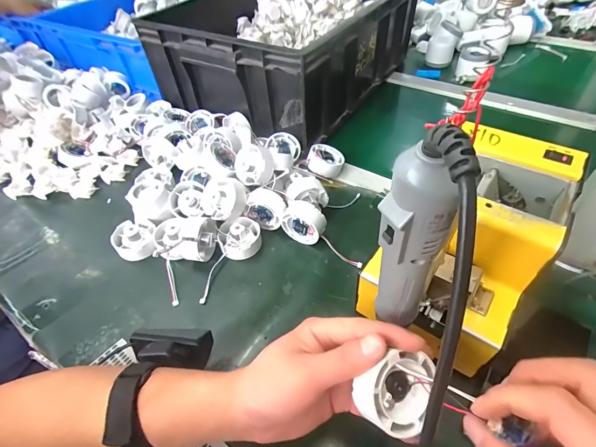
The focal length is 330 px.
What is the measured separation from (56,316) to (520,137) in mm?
527

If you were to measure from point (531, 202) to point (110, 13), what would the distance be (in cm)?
108.0

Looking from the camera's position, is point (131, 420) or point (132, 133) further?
point (132, 133)

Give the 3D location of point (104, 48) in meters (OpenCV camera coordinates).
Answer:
(-0.397, -0.360, 0.682)

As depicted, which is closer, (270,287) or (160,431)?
(160,431)

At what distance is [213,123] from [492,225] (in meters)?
0.48

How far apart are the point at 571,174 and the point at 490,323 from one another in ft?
0.47

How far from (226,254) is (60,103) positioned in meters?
0.56

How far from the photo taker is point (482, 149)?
0.31m

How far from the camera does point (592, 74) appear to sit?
0.81 m

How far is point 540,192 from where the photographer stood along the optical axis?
0.30 meters

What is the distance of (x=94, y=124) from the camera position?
0.60 meters

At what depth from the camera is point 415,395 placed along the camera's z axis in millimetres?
228

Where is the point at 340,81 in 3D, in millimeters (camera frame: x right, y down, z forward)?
(72, -243, 568)

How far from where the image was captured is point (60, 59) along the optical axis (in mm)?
811

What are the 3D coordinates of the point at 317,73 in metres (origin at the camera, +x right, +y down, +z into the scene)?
(0.028, -0.217, 0.479)

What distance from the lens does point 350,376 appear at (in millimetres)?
212

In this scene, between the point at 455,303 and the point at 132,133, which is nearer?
the point at 455,303

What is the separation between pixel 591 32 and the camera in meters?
0.80

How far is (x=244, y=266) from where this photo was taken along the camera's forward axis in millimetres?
419

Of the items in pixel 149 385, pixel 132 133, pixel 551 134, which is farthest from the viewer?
pixel 551 134

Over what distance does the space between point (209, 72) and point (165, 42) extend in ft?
0.26

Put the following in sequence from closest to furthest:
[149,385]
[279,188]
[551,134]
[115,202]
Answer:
[149,385] < [279,188] < [115,202] < [551,134]
